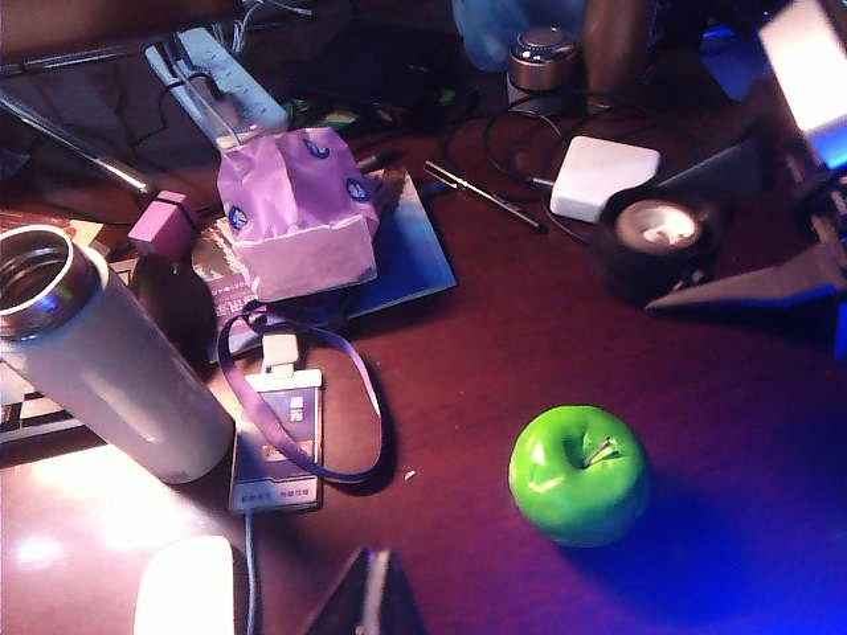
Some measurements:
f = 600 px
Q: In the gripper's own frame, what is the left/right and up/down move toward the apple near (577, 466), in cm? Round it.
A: 9 to the right, 16 down
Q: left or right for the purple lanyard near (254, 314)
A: left
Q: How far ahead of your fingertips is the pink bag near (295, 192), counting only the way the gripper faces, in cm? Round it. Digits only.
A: 37
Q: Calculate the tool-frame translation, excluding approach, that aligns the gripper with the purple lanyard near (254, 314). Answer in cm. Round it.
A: 14 to the left, 15 down
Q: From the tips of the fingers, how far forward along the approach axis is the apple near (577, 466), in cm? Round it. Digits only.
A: 19
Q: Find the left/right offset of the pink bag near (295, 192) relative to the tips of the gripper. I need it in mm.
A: 97 to the left
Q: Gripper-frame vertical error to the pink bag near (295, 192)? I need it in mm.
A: 55 down
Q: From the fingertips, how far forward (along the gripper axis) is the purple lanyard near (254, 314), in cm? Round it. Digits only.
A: 36
